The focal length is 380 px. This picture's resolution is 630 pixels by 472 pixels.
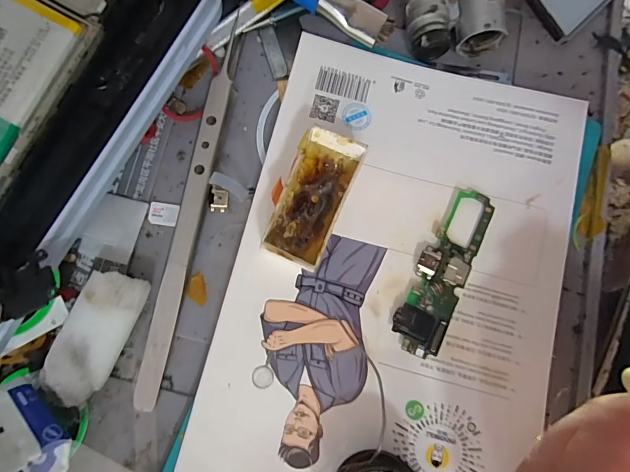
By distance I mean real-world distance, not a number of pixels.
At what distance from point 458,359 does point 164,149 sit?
0.141 metres

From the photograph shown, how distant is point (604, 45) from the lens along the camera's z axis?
0.176 meters

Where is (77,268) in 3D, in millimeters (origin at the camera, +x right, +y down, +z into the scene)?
(-95, 13, 147)

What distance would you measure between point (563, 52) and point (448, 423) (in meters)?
0.165

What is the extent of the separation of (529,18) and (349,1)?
3.36 inches

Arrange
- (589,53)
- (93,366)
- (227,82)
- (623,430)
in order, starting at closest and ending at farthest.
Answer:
(623,430) < (93,366) < (227,82) < (589,53)

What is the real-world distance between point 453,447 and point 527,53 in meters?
0.166

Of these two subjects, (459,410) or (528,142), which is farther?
(528,142)

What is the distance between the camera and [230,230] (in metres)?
0.153

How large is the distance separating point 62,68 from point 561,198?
0.597 ft

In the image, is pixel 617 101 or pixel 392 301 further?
pixel 617 101

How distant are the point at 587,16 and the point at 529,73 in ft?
0.116

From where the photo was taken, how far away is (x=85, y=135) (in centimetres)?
12.6

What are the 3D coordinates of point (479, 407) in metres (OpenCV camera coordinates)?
(0.057, 0.060, 0.137)

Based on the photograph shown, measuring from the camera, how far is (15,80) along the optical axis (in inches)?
4.44

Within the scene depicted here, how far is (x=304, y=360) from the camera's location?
5.41 inches

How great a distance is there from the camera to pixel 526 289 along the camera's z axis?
14.7 centimetres

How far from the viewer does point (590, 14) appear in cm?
17.7

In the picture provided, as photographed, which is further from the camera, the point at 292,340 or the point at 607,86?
the point at 607,86

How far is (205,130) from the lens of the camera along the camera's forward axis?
0.487 ft

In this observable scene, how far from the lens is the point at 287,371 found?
0.447 feet

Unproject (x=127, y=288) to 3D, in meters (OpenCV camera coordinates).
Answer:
(-0.069, 0.019, 0.136)

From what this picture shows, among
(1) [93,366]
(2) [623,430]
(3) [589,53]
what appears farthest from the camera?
(3) [589,53]
